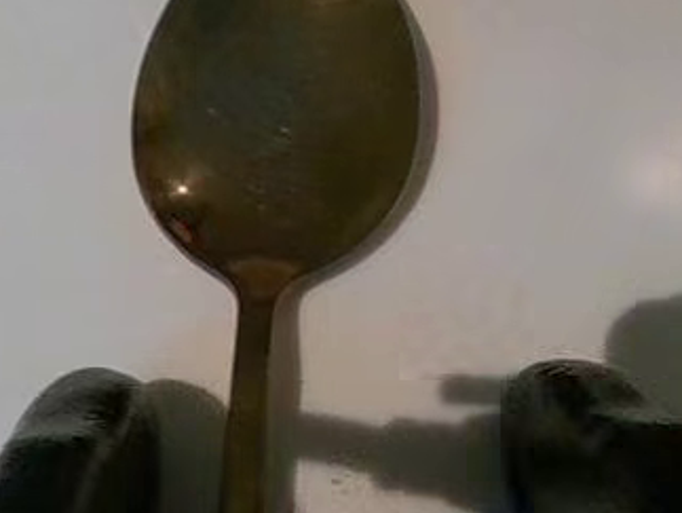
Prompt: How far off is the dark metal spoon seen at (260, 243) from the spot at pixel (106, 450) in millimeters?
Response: 37

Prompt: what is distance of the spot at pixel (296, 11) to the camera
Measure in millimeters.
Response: 118

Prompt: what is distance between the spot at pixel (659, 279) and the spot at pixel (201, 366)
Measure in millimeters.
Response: 58

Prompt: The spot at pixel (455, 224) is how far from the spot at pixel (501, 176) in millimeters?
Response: 10

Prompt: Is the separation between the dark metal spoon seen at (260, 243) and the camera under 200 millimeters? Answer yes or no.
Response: Yes

